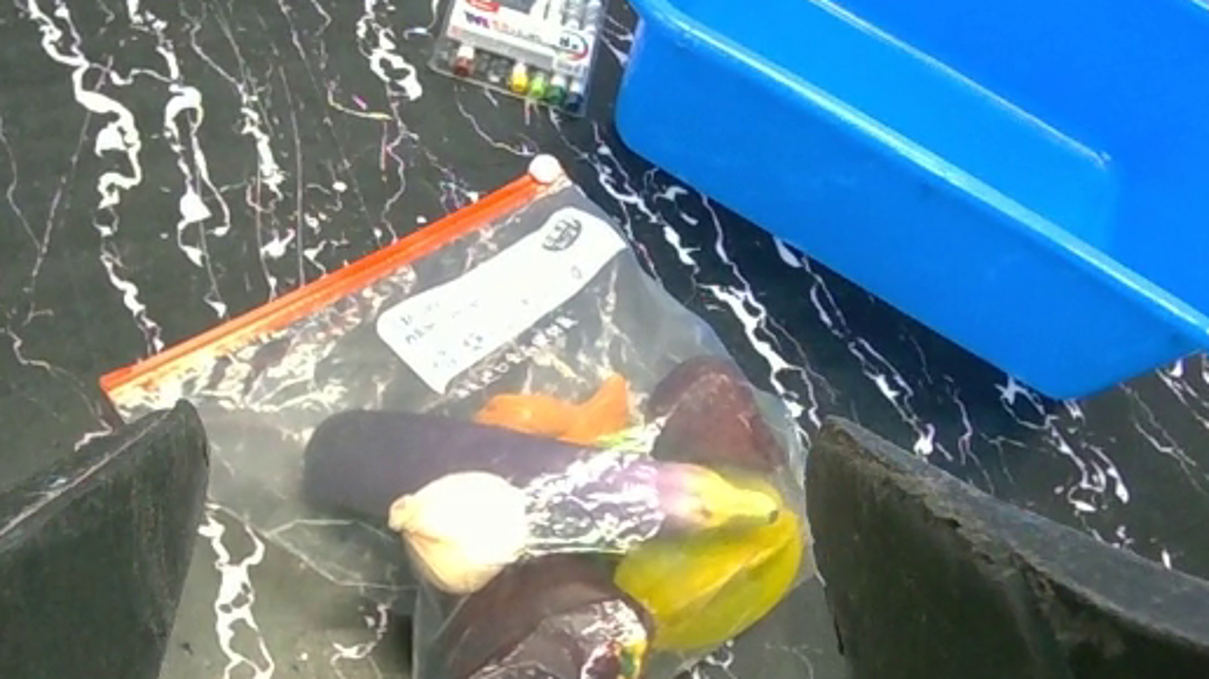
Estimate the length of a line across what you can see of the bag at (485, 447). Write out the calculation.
Actual size ≈ 25.2 cm
Edges: (332, 274), (682, 671)
Apparent size = √((682 - 332)² + (671 - 274)²) = 529 px
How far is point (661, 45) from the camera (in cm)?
53.8
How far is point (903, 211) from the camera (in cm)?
54.3
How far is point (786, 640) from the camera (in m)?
0.488
